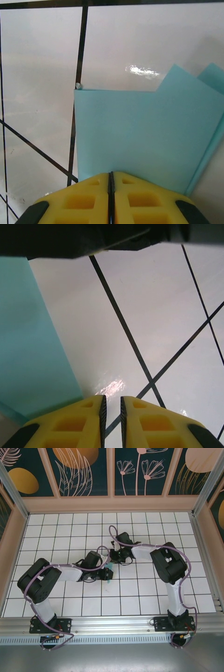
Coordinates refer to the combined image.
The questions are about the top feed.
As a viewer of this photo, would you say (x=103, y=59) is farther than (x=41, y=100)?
No

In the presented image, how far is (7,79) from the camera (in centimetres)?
15.3

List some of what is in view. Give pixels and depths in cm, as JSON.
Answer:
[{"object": "paper", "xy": [145, 135], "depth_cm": 7.9}]

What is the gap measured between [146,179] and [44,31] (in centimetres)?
10.1

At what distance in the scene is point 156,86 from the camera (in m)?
0.073

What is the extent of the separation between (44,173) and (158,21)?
12.7cm

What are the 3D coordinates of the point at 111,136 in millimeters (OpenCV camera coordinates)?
(0, 12, 91)

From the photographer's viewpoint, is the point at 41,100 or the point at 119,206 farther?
the point at 41,100

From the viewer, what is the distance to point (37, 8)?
0.369 feet

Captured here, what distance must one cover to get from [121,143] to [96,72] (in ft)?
0.119

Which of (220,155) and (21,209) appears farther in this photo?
(21,209)

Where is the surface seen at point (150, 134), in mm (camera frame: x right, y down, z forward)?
(16, 9, 78)

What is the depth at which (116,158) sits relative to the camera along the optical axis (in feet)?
0.300

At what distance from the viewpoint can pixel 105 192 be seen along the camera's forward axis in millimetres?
68

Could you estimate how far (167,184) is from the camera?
3.01 inches

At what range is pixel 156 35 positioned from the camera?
6.9 centimetres

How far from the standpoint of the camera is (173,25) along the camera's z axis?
6.5 cm

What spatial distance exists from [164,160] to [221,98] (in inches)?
1.26
